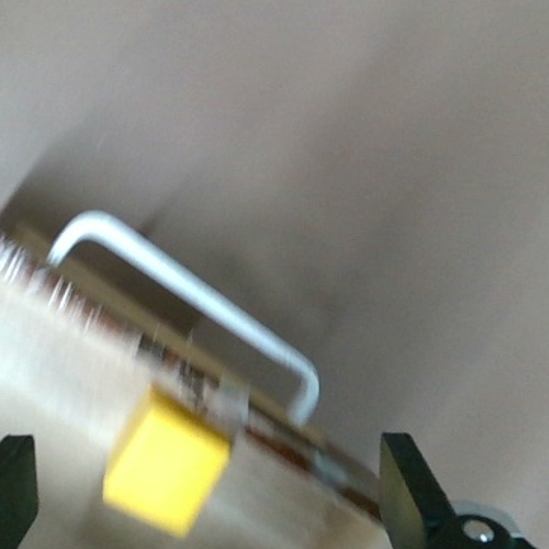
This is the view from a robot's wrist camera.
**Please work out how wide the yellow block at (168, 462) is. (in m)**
approx. 0.053 meters

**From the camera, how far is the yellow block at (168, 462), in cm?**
approx. 29.0 centimeters

